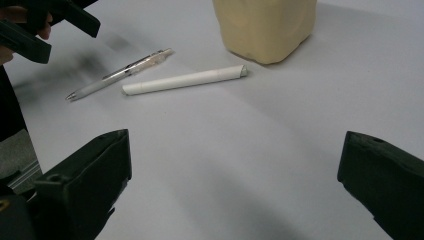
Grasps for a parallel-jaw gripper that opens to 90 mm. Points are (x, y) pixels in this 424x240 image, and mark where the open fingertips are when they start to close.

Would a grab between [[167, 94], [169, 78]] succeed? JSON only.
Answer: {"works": true}

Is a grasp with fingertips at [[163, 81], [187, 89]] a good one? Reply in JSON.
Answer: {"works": false, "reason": "finger_hits_object"}

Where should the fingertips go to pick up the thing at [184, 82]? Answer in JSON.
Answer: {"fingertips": [[180, 96], [185, 71]]}

